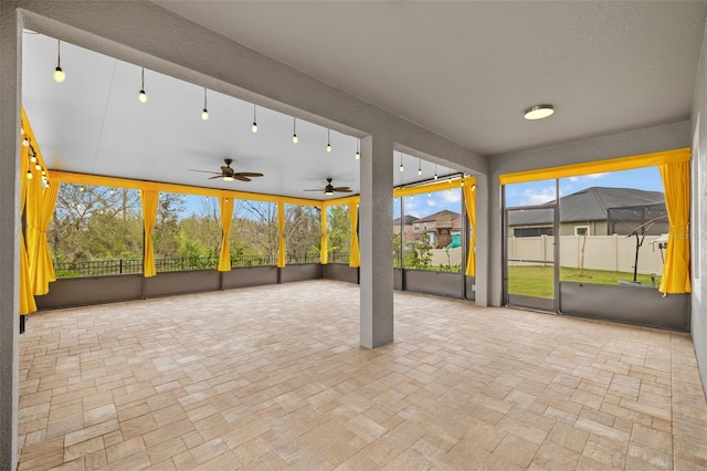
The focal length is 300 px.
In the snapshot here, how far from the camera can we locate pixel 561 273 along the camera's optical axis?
527cm

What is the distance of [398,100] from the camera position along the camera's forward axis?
3.54 meters

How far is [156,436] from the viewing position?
2029 millimetres

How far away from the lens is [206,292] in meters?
8.05

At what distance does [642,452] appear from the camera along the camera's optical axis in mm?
1863

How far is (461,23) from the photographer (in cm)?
226

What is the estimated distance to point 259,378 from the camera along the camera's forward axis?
2.89 metres

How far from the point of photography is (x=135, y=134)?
4332 millimetres

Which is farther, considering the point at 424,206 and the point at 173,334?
the point at 424,206

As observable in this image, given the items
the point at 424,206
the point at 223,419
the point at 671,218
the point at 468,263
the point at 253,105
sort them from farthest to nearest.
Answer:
1. the point at 424,206
2. the point at 468,263
3. the point at 671,218
4. the point at 253,105
5. the point at 223,419

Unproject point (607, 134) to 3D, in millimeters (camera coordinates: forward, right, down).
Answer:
(4625, 3897, -1554)

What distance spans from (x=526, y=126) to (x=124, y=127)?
5.59 meters

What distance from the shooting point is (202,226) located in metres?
8.77

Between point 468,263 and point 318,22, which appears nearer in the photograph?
point 318,22

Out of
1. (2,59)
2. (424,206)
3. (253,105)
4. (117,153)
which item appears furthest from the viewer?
(424,206)

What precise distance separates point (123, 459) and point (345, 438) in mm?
1341

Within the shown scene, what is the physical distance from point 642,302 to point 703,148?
2.94 m

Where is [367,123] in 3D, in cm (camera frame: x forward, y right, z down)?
(359, 16, -134)

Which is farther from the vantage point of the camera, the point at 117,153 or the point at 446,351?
the point at 117,153

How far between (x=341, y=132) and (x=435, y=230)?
15.7 ft

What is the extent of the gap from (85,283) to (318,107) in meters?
6.68

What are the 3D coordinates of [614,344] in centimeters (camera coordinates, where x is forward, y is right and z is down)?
(377, 327, 136)

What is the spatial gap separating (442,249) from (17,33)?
285 inches
